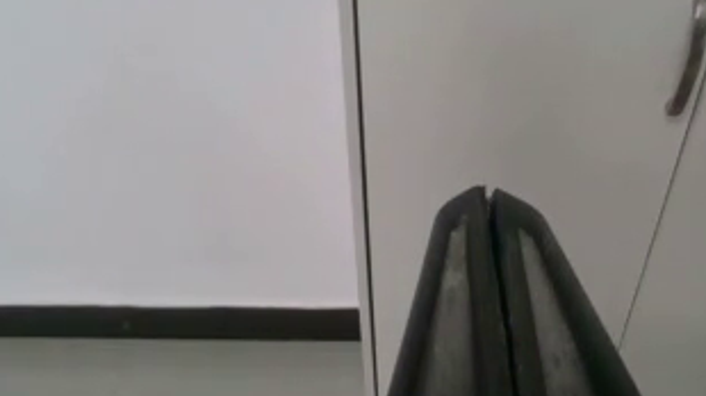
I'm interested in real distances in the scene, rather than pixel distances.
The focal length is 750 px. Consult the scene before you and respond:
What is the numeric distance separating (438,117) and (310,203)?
0.510 meters

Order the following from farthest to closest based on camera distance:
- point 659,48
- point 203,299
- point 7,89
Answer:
point 203,299 → point 7,89 → point 659,48

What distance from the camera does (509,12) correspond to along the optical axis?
0.542 metres

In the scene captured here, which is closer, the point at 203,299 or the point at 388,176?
the point at 388,176

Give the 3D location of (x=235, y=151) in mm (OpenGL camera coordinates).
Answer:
(-157, 63, -1038)

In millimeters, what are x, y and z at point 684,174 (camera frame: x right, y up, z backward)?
(292, 22, -636)

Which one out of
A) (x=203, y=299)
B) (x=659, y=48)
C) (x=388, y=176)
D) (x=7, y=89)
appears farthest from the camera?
(x=203, y=299)

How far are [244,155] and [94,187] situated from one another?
9.02 inches

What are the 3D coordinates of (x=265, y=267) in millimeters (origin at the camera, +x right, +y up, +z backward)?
(-136, -109, -1187)

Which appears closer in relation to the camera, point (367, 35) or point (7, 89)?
point (367, 35)

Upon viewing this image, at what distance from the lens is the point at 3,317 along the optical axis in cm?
128.4

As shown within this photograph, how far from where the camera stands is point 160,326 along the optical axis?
4.207 feet

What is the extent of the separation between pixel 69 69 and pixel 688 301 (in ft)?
2.570

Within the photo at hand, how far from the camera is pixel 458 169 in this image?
640 millimetres

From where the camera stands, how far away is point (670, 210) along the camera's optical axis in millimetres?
663

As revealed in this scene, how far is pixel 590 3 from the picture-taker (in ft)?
1.757

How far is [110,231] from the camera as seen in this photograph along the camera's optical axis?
1.152 meters

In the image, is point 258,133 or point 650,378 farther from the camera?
point 258,133

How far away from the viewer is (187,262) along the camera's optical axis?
1188 mm

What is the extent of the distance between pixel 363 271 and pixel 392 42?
0.250 metres

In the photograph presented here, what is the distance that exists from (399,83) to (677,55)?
21.6 centimetres

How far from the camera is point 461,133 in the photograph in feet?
2.018

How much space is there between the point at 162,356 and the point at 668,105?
955 millimetres
